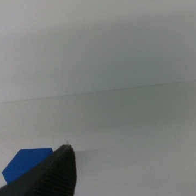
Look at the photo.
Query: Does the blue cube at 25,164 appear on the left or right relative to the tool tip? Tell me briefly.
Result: Left for the blue cube at 25,164.
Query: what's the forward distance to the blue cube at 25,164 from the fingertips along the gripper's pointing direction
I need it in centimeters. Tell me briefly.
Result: About 18.5 centimeters, forward only.
